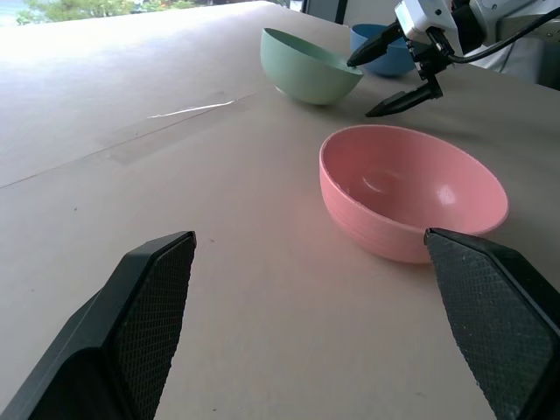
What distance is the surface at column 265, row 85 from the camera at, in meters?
0.469

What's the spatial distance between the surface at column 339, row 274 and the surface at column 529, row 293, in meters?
0.174

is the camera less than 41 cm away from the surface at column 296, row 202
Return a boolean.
True

